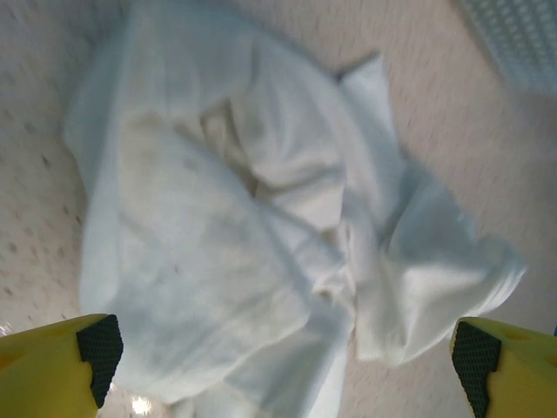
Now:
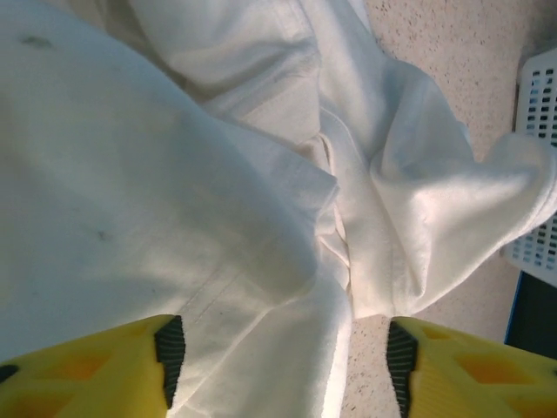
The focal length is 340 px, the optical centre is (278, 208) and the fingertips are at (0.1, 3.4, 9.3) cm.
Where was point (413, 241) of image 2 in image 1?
[403, 306]
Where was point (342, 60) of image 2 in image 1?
[367, 171]
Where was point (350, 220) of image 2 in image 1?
[361, 283]
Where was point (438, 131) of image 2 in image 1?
[440, 224]
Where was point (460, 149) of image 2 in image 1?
[456, 239]
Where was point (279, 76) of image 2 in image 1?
[319, 186]
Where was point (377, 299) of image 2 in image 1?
[373, 345]
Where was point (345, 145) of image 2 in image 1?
[363, 229]
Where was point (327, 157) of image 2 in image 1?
[348, 236]
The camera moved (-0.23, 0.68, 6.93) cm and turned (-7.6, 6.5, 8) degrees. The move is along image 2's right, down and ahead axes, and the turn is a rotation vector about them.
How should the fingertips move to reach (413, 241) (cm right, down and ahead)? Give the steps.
Match in image 1: (403, 306)
Lens distortion: small
Corrected for the turn = (403, 306) rotated by (7.6, -6.5, -8) degrees = (367, 242)
Disparity in x = 367 - 413 = -46 px
Pixels from centre = 367 - 278 = 89 px
Depth = (focal length * move right - pixels from centre * move ahead) / disparity = (340 * (-0.23) - 89 * 6.93) / (-46) = (-78.2 - 616.77) / (-46) = -694.97 / (-46) = 15.1 cm
Right of the camera = (x - centre x) * depth / focal length = (413 - 278) * 15.1 / 340 = 6.0 cm
Down from the camera = (y - centre y) * depth / focal length = (241 - 208) * 15.1 / 340 = 1.5 cm
Offset = (right, down, depth) - fingertips = (6.0, 1.5, 15.1) - (0.1, 3.4, 9.3) = (5.9, -1.9, 5.8) cm
Would the fingertips close on that exact spot? no
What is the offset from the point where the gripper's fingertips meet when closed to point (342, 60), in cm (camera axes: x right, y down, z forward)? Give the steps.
Match in image 1: (367, 171)
Lens distortion: small
Corrected for the turn = (367, 171) rotated by (7.6, -6.5, -8) degrees = (319, 116)
Disparity in y = 116 - 60 = 56 px
Pixels from centre = 116 - 208 = -92 px
Depth = (focal length * move down - pixels from centre * move ahead) / disparity = (340 * 0.68 - (-92) * 6.93) / 56 = (231.2 - (-637.56)) / 56 = 868.76 / 56 = 15.5 cm
Right of the camera = (x - centre x) * depth / focal length = (342 - 278) * 15.5 / 340 = 2.9 cm
Down from the camera = (y - centre y) * depth / focal length = (60 - 208) * 15.5 / 340 = -6.7 cm
Offset = (right, down, depth) - fingertips = (2.9, -6.7, 15.5) - (0.1, 3.4, 9.3) = (2.8, -10.1, 6.2) cm
Would the fingertips close on that exact spot? no
